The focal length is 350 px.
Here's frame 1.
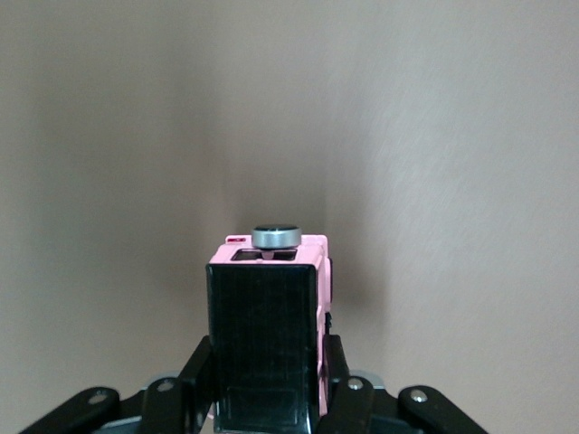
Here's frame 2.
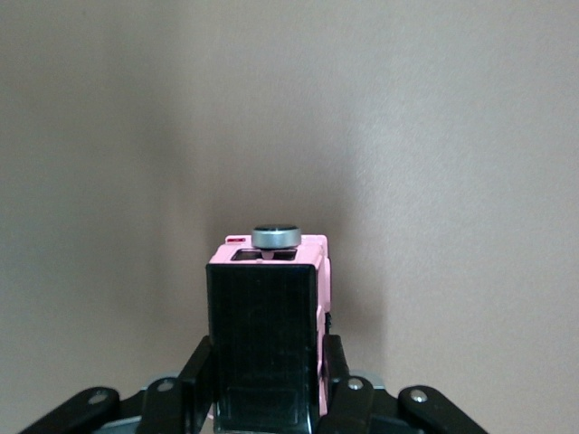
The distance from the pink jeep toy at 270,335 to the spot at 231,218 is seven centimetres.
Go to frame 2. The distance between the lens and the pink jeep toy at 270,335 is twelve centimetres.
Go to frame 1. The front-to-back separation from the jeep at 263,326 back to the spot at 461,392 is eight centimetres.
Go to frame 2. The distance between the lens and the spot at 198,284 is nineteen centimetres.
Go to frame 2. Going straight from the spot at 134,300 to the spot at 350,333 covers twelve centimetres.
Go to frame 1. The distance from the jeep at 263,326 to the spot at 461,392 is fifteen centimetres.
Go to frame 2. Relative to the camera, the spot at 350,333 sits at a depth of eighteen centimetres.
